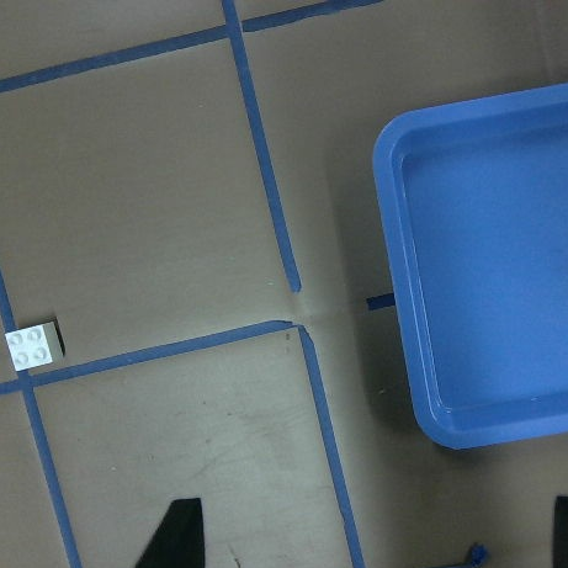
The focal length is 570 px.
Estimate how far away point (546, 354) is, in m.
0.477
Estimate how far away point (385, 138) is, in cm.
43.6
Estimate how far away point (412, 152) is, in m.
0.463
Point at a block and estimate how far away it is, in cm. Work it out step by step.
Location: (33, 345)
Opposite edges: (10, 353), (58, 339)
Apparent size = sqrt((58 - 10)^2 + (353 - 339)^2) = 50 px
Physical size ≈ 4.2 cm
Distance from the camera = focal length * physical size / apparent size = 570 * 4.2 / 50 = 47.9 cm
